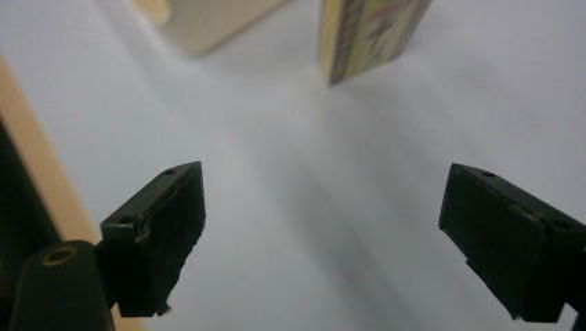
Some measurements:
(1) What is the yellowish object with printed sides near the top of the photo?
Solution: a small box
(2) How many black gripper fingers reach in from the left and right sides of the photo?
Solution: two
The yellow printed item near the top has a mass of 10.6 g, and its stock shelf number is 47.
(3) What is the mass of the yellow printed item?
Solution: 10.6 g
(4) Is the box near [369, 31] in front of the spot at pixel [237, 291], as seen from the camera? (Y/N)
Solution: Y.
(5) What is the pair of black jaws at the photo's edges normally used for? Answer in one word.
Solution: gripping
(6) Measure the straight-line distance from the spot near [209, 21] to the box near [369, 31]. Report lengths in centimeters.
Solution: 10.8cm.
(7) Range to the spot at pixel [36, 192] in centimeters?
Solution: 25.0cm.
